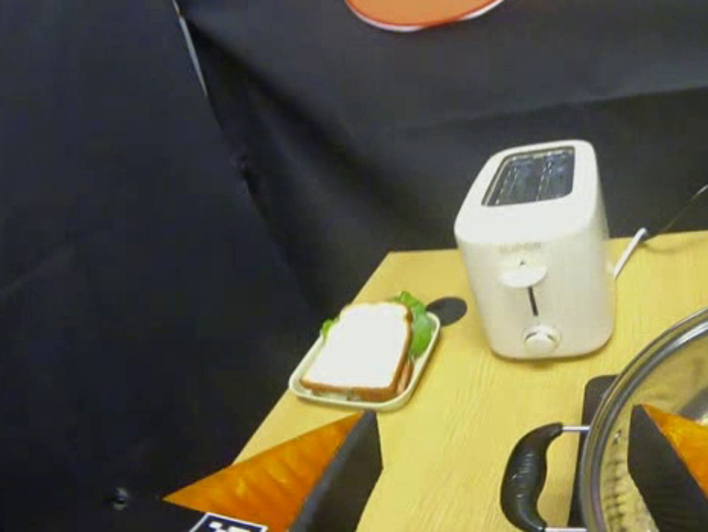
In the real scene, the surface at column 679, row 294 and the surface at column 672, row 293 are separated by 0.3 inches, point to point.
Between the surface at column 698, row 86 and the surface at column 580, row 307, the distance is 14.3 inches.
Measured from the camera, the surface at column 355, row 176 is 28.3 inches away.
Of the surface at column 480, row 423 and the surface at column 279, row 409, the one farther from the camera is the surface at column 279, row 409.
